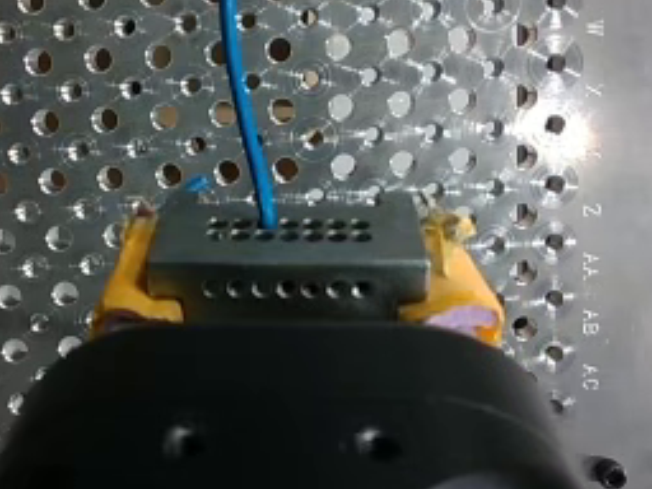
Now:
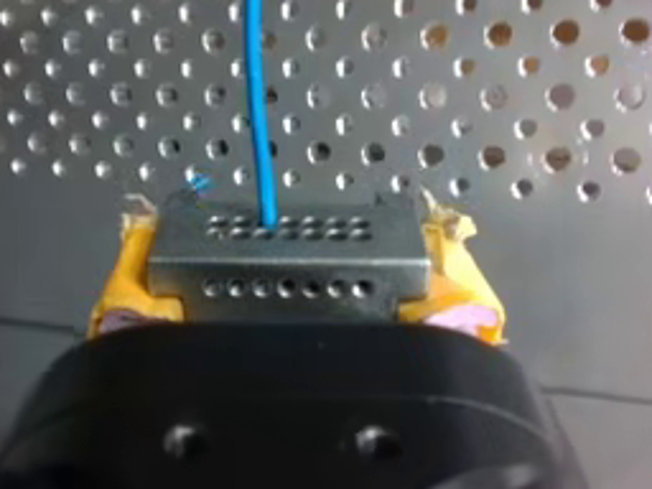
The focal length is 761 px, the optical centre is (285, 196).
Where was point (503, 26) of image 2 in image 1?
out of view
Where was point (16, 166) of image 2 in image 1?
out of view
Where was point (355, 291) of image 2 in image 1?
moved
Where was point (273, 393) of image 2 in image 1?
on the gripper
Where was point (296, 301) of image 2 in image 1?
moved
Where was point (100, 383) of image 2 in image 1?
on the gripper
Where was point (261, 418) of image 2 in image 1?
on the gripper
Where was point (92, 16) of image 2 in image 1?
out of view
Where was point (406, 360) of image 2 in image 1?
on the gripper
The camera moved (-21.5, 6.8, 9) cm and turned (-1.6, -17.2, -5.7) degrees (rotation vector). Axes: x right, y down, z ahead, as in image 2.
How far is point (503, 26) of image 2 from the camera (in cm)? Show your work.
Same point in image 1: out of view, so can't triangulate
Depth by eye ≈ 24.5 cm
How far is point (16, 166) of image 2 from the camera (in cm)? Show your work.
Same point in image 1: out of view, so can't triangulate
Depth by eye ≈ 31.9 cm
